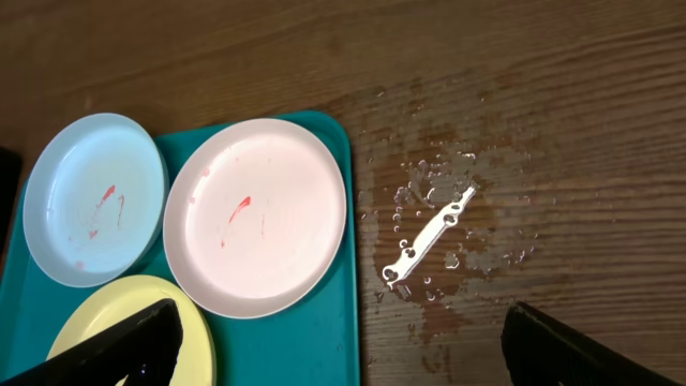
If this photo were rotated 90 degrees clockwise, would the blue plate at pixel column 95, row 198 end up nearer the bottom or top?
top
Where would the yellow-green plate at pixel column 107, row 315 land, bottom or top, once the image is given a quarter-turn clockwise?
top
